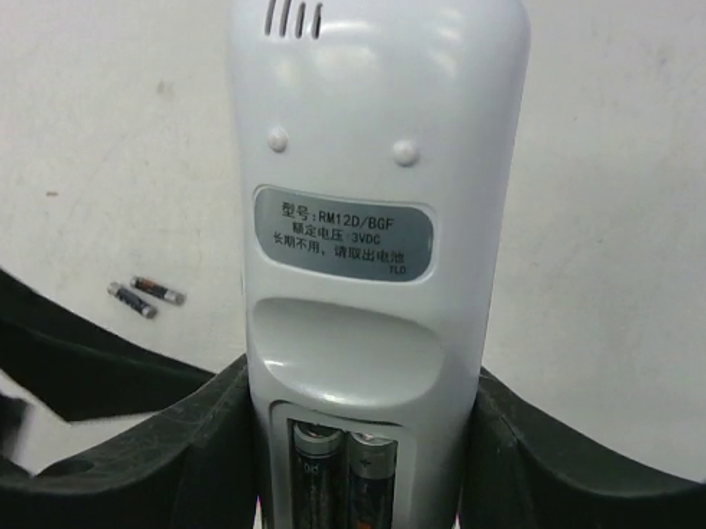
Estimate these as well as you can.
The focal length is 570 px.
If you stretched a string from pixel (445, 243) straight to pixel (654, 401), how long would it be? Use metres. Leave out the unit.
0.314
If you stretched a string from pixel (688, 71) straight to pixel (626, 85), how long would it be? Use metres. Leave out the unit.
0.040
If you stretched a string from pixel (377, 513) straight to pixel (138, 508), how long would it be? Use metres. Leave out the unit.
0.056
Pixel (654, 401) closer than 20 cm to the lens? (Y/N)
N
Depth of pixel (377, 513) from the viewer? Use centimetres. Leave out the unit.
10.3
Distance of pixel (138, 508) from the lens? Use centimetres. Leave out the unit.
6.0
